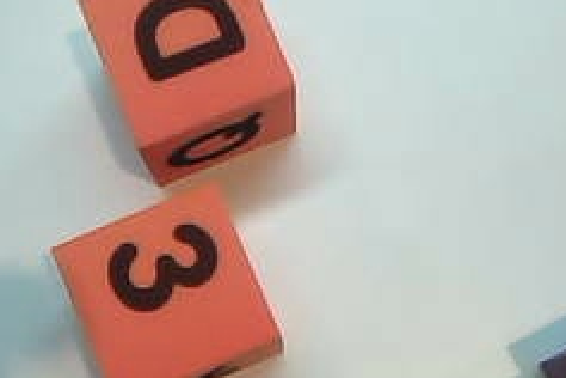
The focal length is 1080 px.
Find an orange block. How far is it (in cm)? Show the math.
Pixel: (161, 285)
Edges: (86, 334), (249, 266)
Apparent size = sqrt((249 - 86)^2 + (334 - 266)^2) = 177 px
Real size ≈ 4.9 cm
Distance from the camera = focal length * real size / apparent size = 1080 * 4.9 / 177 = 29.9 cm
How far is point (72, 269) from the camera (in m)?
0.31
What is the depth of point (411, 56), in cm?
37.3
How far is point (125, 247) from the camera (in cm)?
30.8
